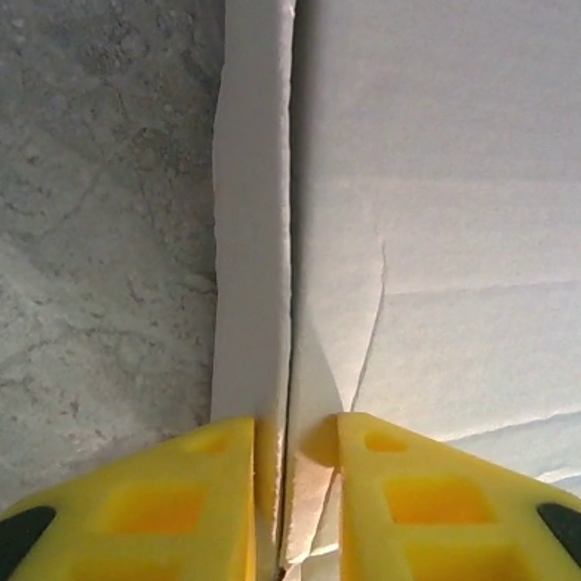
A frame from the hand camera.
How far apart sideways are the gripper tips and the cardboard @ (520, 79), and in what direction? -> 0.052 metres to the right, roughly.
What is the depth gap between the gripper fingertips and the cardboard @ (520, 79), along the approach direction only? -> 0.066 metres more.
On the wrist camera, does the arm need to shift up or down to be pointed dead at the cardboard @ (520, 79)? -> In the picture, up.
